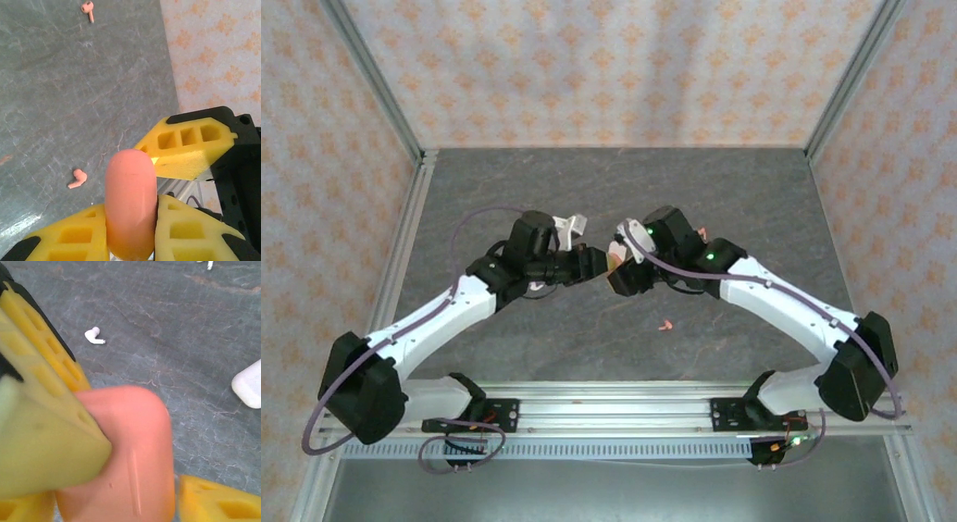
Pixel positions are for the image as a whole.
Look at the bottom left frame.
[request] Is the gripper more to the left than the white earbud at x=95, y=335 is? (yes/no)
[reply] no
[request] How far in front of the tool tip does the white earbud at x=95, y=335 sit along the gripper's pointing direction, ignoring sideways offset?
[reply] 271 millimeters
